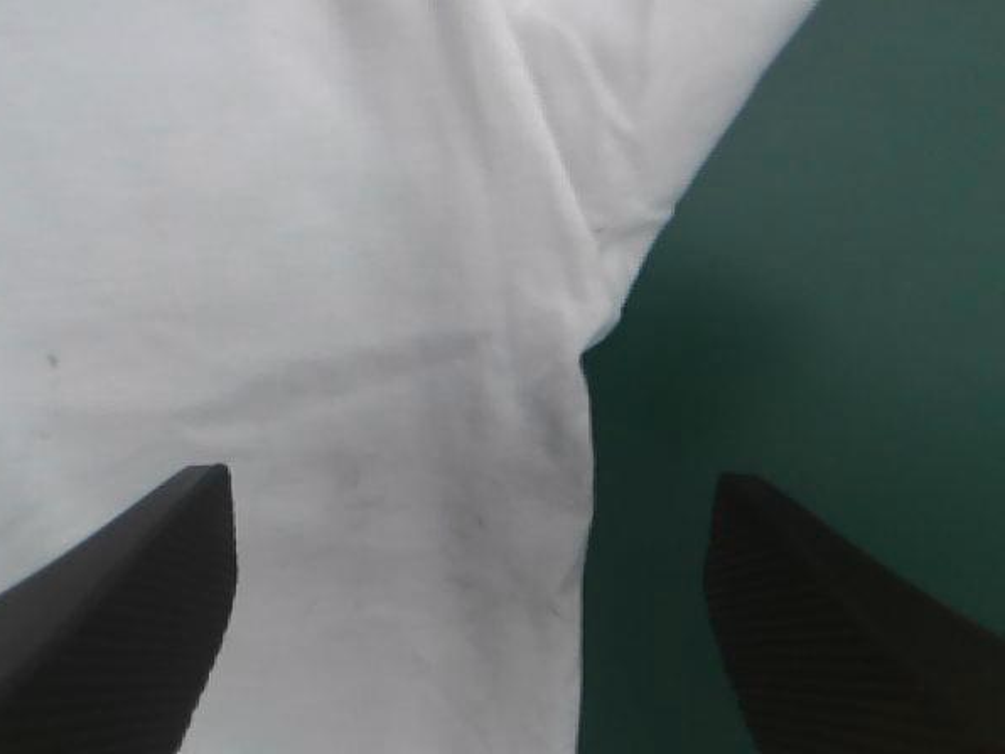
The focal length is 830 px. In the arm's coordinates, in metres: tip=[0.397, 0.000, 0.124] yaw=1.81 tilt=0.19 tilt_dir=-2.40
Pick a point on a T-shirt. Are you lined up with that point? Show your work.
T-shirt: at (299, 215)
Spot straight below the gripper: (489, 434)
Offset right in the picture ≈ -0.037 m
Offset up in the picture ≈ 0.042 m
Picture right, in the arm's axes = (cos(yaw), sin(yaw)) = (cos(1.81), sin(1.81)) = (-0.237, 0.972)
Picture up, in the arm's axes = (-sin(yaw), cos(yaw)) = (-0.972, -0.237)
Move = offset right × picture right + offset up × picture up = -0.037 × (-0.237, 0.972) + 0.042 × (-0.972, -0.237) = (-0.032, -0.046) m
Goal = tip + move = (0.397, 0.000) + (-0.032, -0.046) = (0.365, -0.046) m
Distance to move = √((-0.032)² + (-0.046)²) = 0.056 m
Lined up (within 0.02 m)? 0.056 ≥ 0.02, so no
